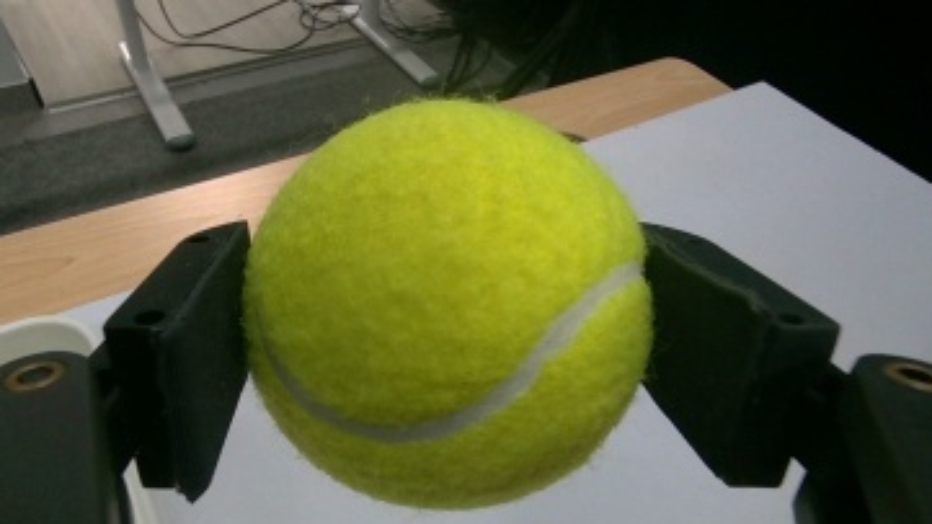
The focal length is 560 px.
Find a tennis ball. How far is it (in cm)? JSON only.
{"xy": [445, 292], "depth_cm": 6.1}
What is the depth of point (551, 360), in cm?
6.4
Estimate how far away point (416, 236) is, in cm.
6.2
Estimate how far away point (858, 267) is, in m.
0.408
